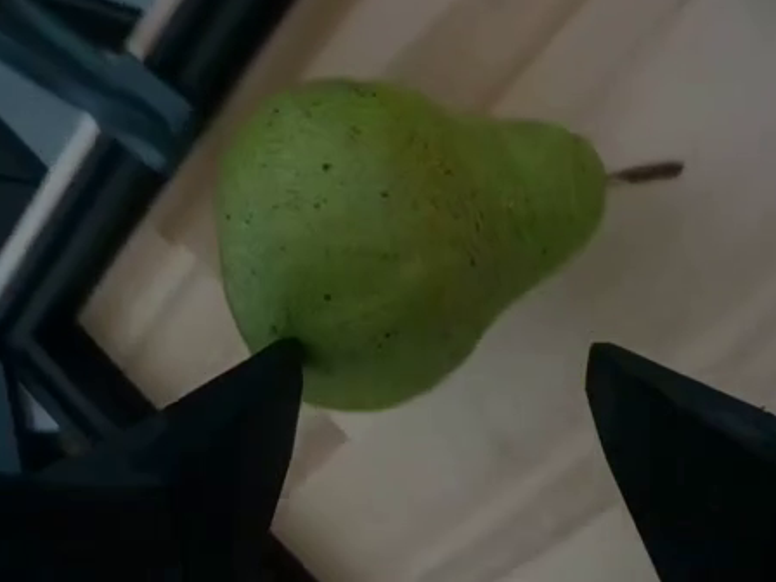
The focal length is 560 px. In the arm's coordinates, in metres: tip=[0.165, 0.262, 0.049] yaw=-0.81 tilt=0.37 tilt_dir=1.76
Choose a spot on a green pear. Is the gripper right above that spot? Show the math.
Green pear: at (392, 238)
Where the gripper would land: (461, 367)
Error right in the image: about -0.011 m
Error up in the image: about 0.027 m
Image right, in the arm's axes = (cos(yaw), sin(yaw)) = (cos(-0.81), sin(-0.81)) = (0.689, -0.724)
Image up, in the arm's axes = (-sin(yaw), cos(yaw)) = (0.724, 0.689)
Move = error right * image right + error up * image up = -0.011 * (0.689, -0.724) + 0.027 * (0.724, 0.689) = (0.012, 0.027) m
Target = tip + move = (0.165, 0.262) + (0.012, 0.027) = (0.177, 0.289) m
Distance to move = sqrt(0.012^2 + 0.027^2) = 0.030 m
Lined up (within 0.02 m)? 0.030 >= 0.02, so no
